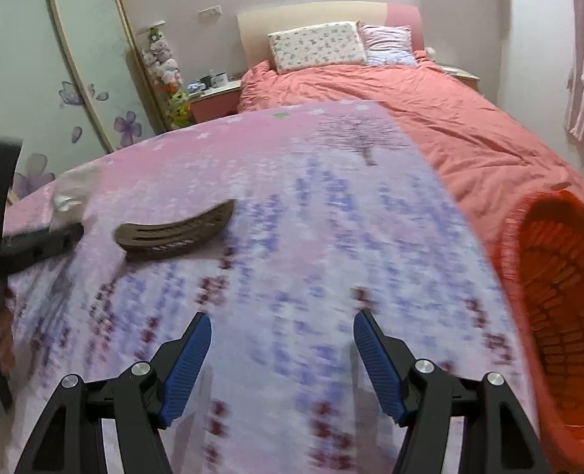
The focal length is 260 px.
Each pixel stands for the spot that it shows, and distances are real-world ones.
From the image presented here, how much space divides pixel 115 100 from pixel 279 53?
1198 mm

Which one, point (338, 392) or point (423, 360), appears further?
point (338, 392)

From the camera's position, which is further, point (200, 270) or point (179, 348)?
point (200, 270)

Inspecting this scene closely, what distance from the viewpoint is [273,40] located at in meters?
1.52

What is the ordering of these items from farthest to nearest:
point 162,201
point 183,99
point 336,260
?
point 183,99, point 162,201, point 336,260

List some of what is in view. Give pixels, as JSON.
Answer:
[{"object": "orange basket", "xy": [575, 304]}]

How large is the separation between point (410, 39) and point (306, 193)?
230.4 centimetres

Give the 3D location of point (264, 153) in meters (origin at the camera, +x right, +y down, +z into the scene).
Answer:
(-0.029, -0.088, 0.270)

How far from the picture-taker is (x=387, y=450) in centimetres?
8.4

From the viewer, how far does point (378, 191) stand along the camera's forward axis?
0.665 feet

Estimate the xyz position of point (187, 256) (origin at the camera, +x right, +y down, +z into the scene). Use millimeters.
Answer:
(-76, 14, 183)

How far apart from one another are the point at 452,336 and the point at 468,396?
63mm

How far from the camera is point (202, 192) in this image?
0.24 m

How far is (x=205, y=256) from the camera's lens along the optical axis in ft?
0.59

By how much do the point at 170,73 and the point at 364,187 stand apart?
6.975 ft

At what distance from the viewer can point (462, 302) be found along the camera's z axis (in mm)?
128

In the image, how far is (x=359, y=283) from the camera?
5.88 inches

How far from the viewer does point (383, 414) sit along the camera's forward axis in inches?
3.83
